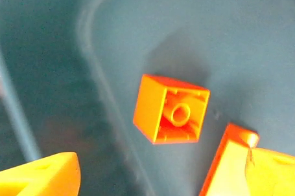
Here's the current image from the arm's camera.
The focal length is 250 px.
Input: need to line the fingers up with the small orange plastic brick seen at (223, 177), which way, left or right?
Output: My answer: right.
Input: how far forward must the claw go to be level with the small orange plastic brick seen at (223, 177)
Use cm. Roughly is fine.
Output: Close to 2 cm.
